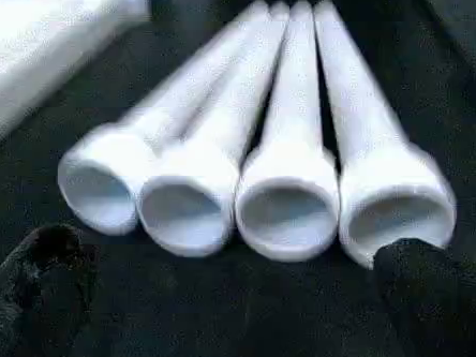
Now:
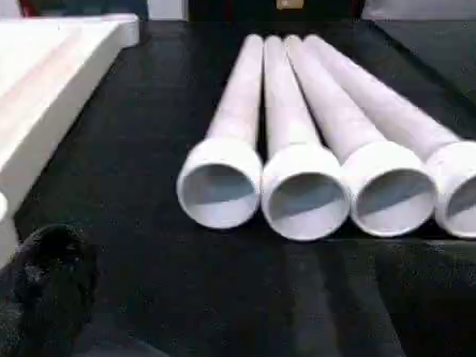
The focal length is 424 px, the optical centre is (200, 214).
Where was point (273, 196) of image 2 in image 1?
[149, 201]
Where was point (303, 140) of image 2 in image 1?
[196, 137]
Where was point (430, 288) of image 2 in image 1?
on the gripper
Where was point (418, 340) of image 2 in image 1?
on the gripper
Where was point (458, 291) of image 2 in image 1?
on the gripper
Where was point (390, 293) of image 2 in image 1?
on the gripper
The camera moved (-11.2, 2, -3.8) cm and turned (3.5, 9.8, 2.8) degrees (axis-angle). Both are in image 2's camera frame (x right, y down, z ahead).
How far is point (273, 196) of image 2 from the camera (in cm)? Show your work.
Match in image 1: (149, 201)
Lens distortion: small
Without the rotation = (149, 201) rotated by (-3.5, -9.8, -2.8) degrees = (73, 231)
Disparity in x = 73 - 273 = -200 px
Pixels from centre = 73 - 200 = -127 px
Depth = (focal length · move right - pixels from centre · move ahead) / disparity = (424 · (-11.2) - (-127) · (-3.8)) / (-200) = (-4748.8 - 482.6) / (-200) = -5231.4 / (-200) = 26.2 cm
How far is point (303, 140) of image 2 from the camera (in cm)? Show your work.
Match in image 1: (196, 137)
Lens distortion: small
Without the rotation = (196, 137) rotated by (-3.5, -9.8, -2.8) degrees = (120, 165)
Disparity in x = 120 - 303 = -183 px
Pixels from centre = 120 - 200 = -80 px
Depth = (focal length · move right - pixels from centre · move ahead) / disparity = (424 · (-11.2) - (-80) · (-3.8)) / (-183) = (-4748.8 - 304) / (-183) = -5052.8 / (-183) = 27.6 cm
